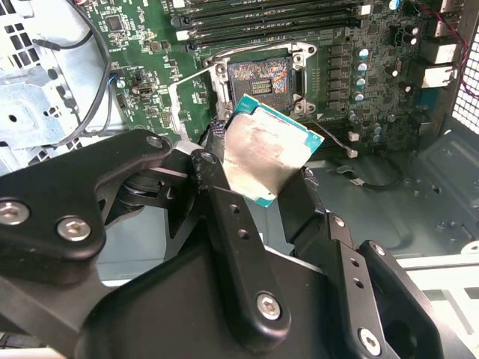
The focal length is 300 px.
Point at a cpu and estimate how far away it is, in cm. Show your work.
Location: (266, 154)
Opposite edges: (224, 133), (293, 172)
Apparent size = sqrt((293 - 224)^2 + (172 - 133)^2) = 79 px
Real size: about 3.9 cm
Distance from the camera = focal length * real size / apparent size = 300 * 3.9 / 79 = 14.8 cm
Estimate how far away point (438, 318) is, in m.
0.09
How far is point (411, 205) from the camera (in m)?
0.26
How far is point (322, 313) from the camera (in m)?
0.08
